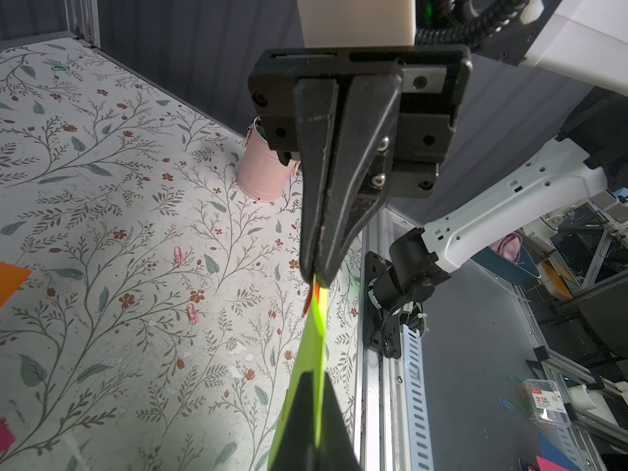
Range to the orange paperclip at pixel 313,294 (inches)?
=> 3.9 in from the camera.
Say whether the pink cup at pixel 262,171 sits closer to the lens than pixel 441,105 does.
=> No
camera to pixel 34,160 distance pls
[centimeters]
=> 35.0 cm, roughly.
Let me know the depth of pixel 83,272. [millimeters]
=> The depth is 302 mm.
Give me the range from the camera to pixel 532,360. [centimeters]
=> It's 62.5 cm away.
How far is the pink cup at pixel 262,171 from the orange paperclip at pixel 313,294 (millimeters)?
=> Close to 395 mm.
